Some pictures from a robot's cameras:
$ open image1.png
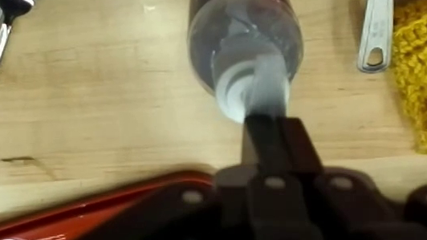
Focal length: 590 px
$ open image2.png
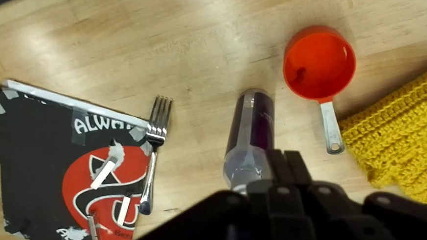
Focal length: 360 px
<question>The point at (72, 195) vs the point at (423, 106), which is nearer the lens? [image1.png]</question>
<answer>point at (423, 106)</answer>
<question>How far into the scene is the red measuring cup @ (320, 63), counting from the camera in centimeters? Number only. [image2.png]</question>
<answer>40.5</answer>
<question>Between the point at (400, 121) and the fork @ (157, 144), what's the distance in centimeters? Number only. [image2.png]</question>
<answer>29.3</answer>
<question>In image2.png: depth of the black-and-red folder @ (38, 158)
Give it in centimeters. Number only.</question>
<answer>53.5</answer>
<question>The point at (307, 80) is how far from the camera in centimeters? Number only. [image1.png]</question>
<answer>40.6</answer>
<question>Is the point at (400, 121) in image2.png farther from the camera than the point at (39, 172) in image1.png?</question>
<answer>No</answer>
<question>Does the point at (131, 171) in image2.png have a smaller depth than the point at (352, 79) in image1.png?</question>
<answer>No</answer>
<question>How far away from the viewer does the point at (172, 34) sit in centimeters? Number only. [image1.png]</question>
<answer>38.8</answer>
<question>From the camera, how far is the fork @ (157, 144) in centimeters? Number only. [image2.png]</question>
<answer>48.2</answer>
